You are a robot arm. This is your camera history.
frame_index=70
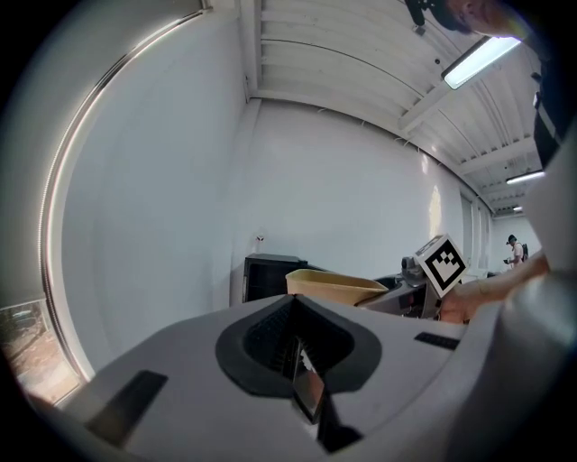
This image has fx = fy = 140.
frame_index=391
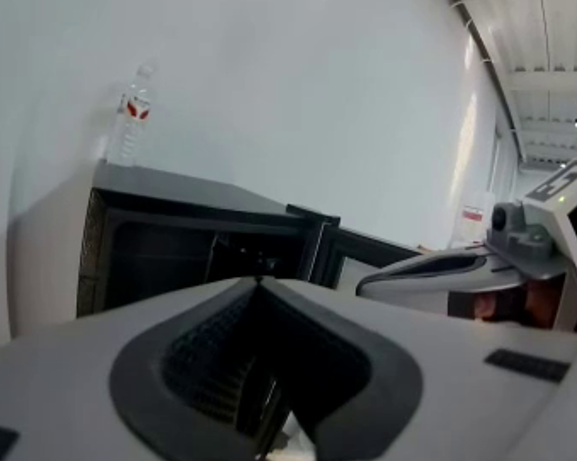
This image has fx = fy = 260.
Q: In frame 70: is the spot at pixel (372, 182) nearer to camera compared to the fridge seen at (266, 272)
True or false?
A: False
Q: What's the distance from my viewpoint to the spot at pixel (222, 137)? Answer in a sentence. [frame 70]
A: The distance from the camera to the spot at pixel (222, 137) is 0.894 m.
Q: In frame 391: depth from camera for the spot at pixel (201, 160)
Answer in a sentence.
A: From where the picture was taken, the spot at pixel (201, 160) is about 0.646 m away.
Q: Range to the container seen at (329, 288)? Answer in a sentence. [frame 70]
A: From the lens, the container seen at (329, 288) is about 0.178 m away.
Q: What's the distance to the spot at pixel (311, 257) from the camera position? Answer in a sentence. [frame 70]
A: Measured from the camera, the spot at pixel (311, 257) is 1.208 m away.
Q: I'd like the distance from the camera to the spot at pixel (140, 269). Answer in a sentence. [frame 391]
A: Measured from the camera, the spot at pixel (140, 269) is 0.589 m away.
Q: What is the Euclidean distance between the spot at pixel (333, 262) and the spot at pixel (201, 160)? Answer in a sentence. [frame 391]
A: The 3D distance between the spot at pixel (333, 262) and the spot at pixel (201, 160) comes to 0.436 m.
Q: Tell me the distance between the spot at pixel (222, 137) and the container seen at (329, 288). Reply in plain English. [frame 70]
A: Straight-line distance, the spot at pixel (222, 137) to the container seen at (329, 288): 1.234 m.
